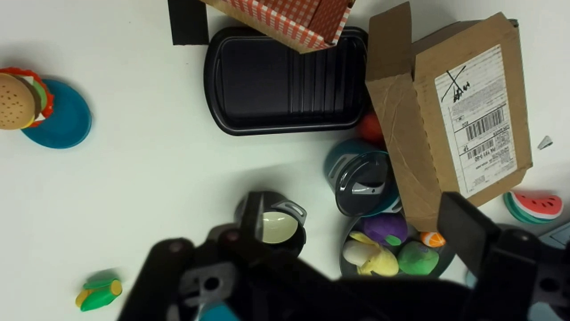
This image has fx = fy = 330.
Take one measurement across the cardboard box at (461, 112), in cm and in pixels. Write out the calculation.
Physical span ~ 20.4 cm
Edge pixels: (380, 121), (526, 106)
Span in pixels = sqrt((526 - 380)**2 + (121 - 106)**2) = 147 px
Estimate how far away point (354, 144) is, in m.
0.507
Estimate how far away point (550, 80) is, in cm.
57.2
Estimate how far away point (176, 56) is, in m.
0.455
